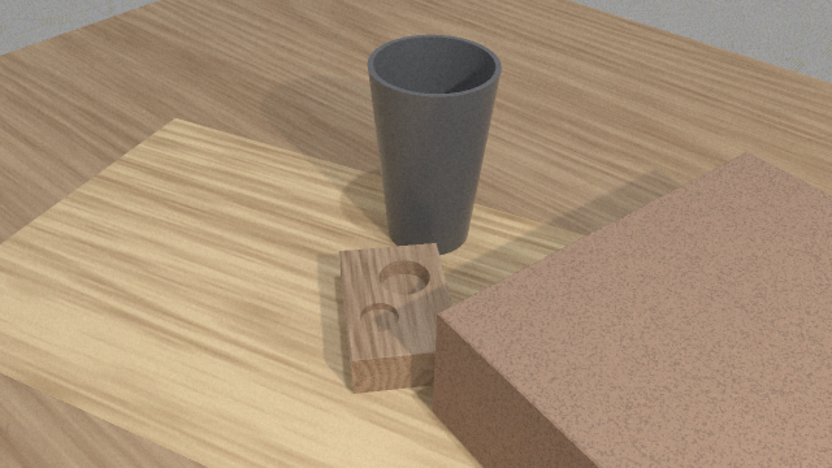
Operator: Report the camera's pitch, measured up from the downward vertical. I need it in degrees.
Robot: 51 degrees
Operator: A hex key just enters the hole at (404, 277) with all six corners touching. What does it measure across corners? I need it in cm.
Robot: 2.7 cm
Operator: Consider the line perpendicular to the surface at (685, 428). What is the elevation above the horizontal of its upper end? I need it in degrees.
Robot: 90 degrees
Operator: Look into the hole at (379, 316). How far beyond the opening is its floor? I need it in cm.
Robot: 0.4 cm
